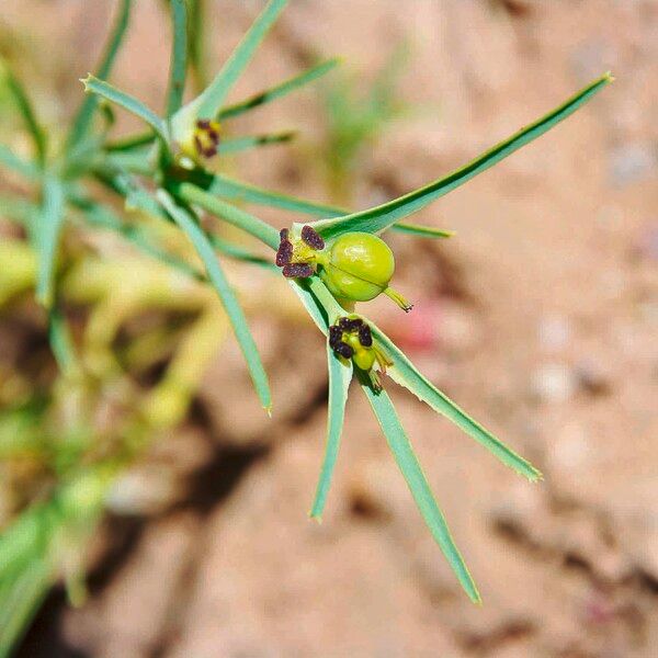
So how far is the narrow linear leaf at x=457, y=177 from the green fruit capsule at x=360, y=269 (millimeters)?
about 11 millimeters
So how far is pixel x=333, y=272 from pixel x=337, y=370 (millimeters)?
about 8 millimeters
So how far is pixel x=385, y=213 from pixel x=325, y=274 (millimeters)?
about 6 millimeters
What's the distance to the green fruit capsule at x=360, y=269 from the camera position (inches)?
about 3.2 inches
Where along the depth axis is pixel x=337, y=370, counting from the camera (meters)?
about 0.087 meters
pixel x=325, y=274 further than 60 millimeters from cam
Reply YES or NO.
YES
